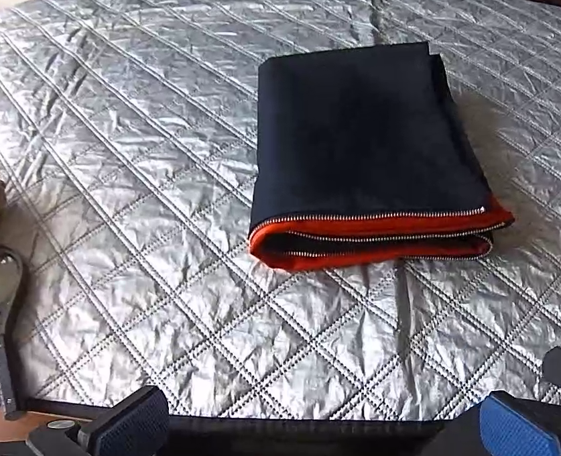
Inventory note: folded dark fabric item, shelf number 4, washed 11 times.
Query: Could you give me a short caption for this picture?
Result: Folded dark fabric with red-edged zipper
Query: Give the 3D distance separating the folded dark navy garment located at (363, 146) and the spot at pixel (490, 259). A rough figure will do.
Result: 14 centimeters
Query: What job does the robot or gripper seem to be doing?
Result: It seems to be folding or handling a piece of dark fabric with a zipper.
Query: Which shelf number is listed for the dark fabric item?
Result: The dark fabric item is listed under shelf number 4.
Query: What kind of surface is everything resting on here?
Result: A quilted, shiny silver cover
Query: Say the depth of the folded dark navy garment located at (363, 146). A rough figure will do.
Result: 42 centimeters
